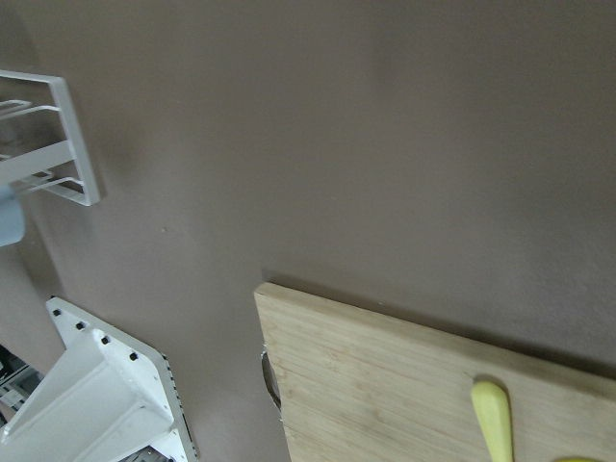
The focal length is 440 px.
In this image, the depth of point (138, 43) is roughly 340 millimetres.
The distance between the lens and point (277, 440) is 526 millimetres.
In this image, the depth of point (153, 216) is roughly 441 millimetres.
The additional distance from the camera to point (307, 397), beyond point (516, 261), is 156 millimetres.
Seen from the camera, point (104, 113) lies at a depth of 406 millimetres.
